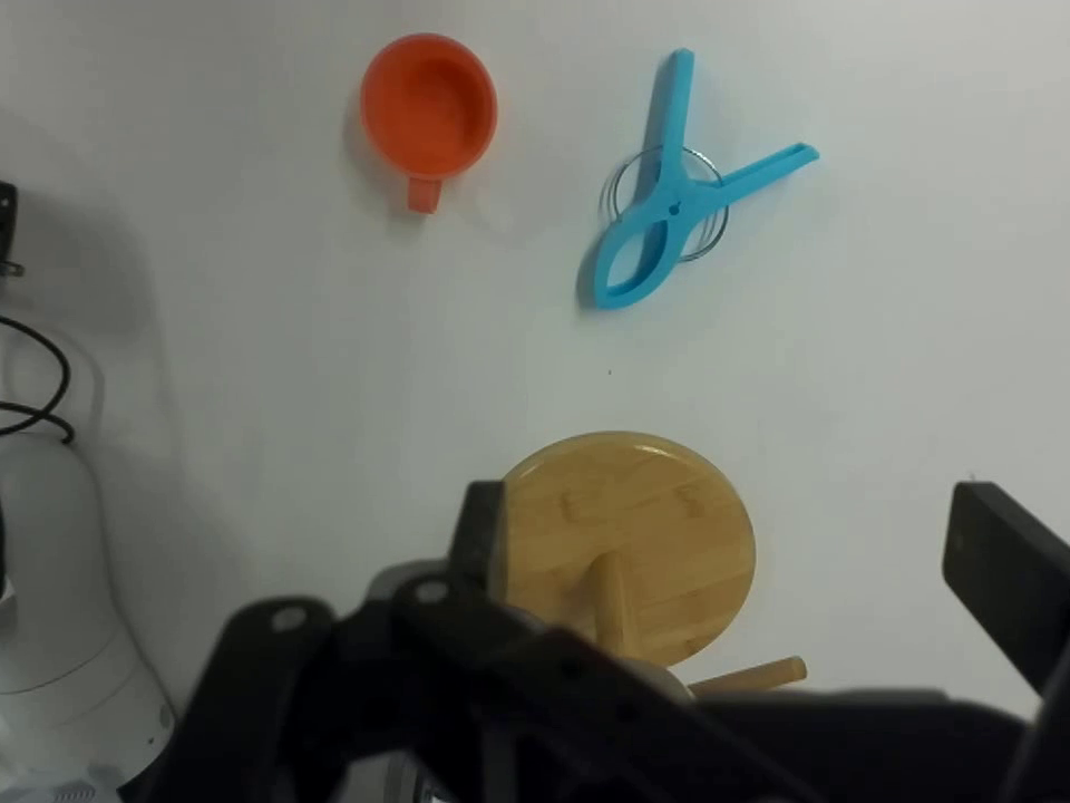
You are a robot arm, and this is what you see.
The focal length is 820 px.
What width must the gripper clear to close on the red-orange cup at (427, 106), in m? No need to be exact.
0.06 m.
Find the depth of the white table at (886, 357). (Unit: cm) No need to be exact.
43 cm.
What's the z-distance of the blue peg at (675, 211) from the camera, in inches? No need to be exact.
15 in.
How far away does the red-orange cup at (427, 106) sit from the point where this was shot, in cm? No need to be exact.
37 cm.
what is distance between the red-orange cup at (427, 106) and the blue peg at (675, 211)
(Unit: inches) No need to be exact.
5 in.
